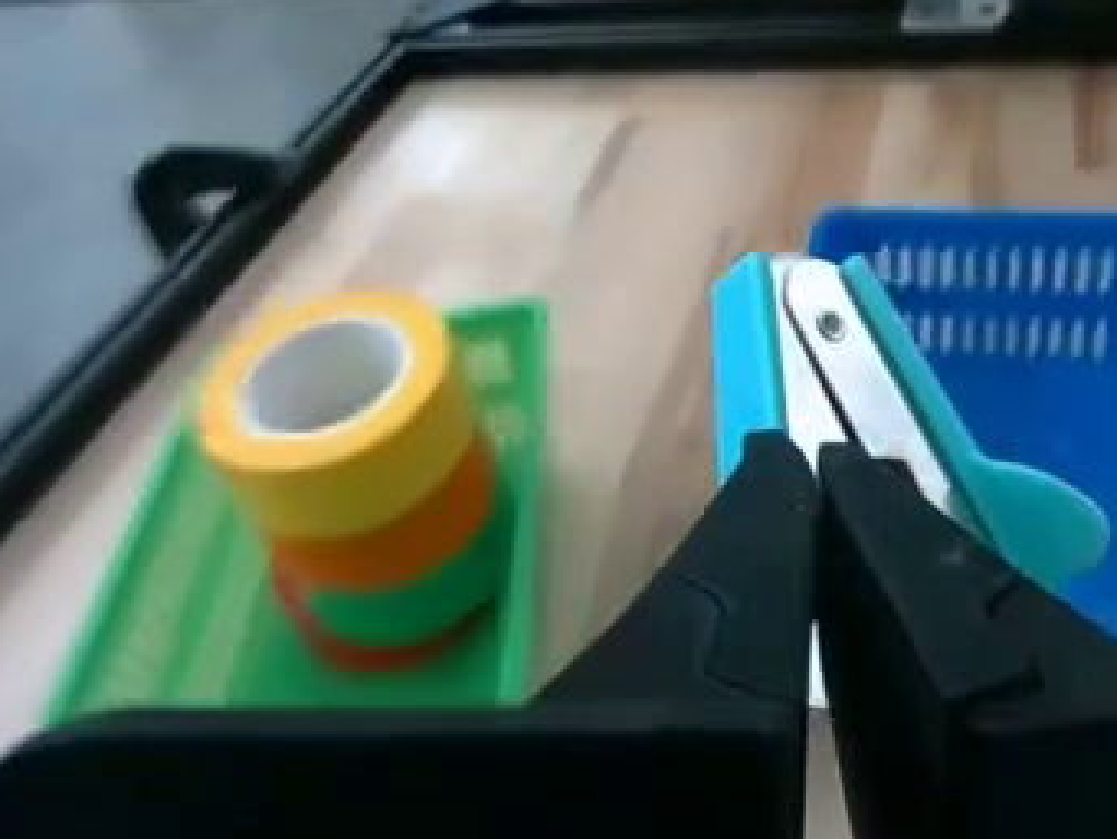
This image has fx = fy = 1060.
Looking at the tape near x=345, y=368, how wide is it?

5.7 cm.

